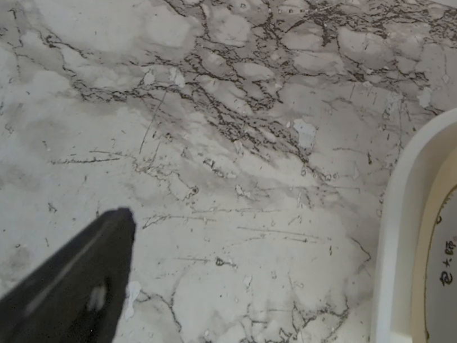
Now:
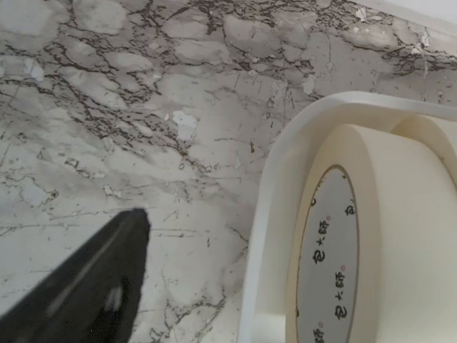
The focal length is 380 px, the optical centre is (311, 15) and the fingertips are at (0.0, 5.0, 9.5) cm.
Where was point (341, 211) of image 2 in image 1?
out of view
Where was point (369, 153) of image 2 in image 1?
out of view
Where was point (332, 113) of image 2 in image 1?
out of view
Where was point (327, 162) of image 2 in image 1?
[455, 178]
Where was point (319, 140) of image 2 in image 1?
[442, 154]
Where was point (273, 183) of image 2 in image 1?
[401, 195]
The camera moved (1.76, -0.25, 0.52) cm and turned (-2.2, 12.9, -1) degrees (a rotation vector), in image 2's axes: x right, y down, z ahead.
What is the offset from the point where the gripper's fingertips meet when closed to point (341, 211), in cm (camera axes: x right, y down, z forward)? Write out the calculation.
Same point in image 1: out of view, so can't triangulate
Depth ≈ 15.1 cm
Right of the camera ≈ 1.2 cm
Down from the camera ≈ 7.3 cm
Offset = (right, down, depth) − fingertips = (1.2, 7.3, 15.1) − (0.0, 5.0, 9.5) = (1.2, 2.3, 5.6) cm
If I closed now, would that point be between the fingertips? no
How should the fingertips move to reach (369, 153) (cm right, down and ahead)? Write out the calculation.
Same point in image 1: out of view, so can't triangulate
Depth ≈ 15.0 cm
Right of the camera ≈ 2.3 cm
Down from the camera ≈ 5.1 cm
Offset = (right, down, depth) − fingertips = (2.3, 5.1, 15.0) − (0.0, 5.0, 9.5) = (2.3, 0.1, 5.5) cm
If I closed now, would that point be between the fingertips? no
